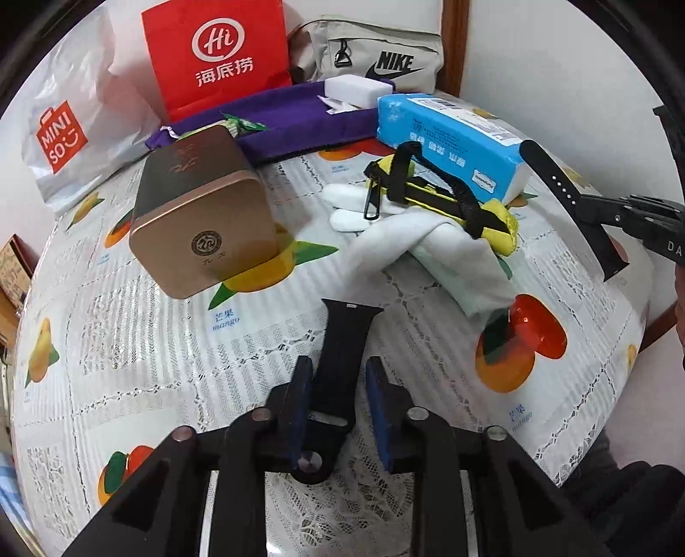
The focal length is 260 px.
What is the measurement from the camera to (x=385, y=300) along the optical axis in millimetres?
148

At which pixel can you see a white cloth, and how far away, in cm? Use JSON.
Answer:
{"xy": [450, 253], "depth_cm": 12.9}

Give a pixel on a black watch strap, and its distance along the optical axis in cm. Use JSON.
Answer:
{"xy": [338, 356], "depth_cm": 12.6}

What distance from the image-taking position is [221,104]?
11.70 inches

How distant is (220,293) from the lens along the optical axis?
154mm

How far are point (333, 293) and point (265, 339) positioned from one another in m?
0.047

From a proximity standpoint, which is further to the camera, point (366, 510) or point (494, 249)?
point (494, 249)

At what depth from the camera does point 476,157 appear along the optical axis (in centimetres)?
17.6

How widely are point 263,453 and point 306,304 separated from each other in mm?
94

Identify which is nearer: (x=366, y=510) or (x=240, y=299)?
(x=366, y=510)

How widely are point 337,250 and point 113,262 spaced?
20.4cm

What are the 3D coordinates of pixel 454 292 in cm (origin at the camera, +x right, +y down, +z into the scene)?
(6.7, -0.3, 14.0)

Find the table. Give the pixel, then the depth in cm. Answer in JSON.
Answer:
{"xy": [129, 343], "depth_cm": 13.1}

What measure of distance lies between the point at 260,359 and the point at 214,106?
39.5cm

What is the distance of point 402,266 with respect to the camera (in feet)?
0.524

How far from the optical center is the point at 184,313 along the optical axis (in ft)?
0.473

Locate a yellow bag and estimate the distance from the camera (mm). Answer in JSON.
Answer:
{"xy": [450, 202], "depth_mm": 129}

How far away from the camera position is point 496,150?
0.515 ft

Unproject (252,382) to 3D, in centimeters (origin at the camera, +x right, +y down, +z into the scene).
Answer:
(-4.3, 4.3, 12.3)

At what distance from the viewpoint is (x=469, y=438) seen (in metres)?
0.066

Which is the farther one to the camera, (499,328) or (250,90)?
(250,90)
